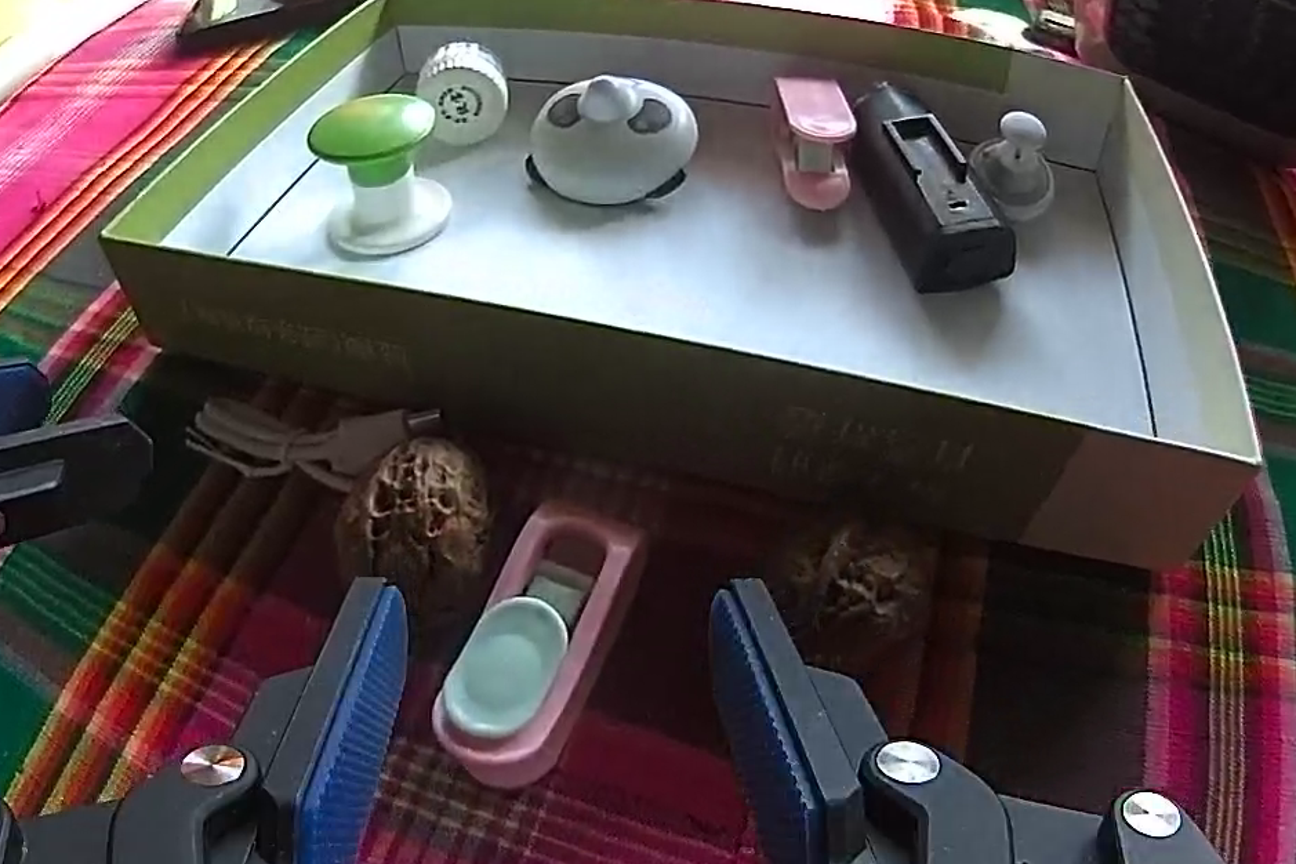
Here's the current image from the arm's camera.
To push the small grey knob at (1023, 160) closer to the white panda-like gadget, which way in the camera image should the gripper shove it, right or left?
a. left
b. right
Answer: a
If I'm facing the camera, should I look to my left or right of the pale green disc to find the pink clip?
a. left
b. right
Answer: a
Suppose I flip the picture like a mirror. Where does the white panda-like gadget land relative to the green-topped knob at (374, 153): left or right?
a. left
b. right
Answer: a
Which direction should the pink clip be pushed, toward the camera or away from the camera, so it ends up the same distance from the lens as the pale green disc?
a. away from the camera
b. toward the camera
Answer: b
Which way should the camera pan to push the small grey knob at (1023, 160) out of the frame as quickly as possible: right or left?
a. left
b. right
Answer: a
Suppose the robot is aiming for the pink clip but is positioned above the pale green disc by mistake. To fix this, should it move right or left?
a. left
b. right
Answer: b
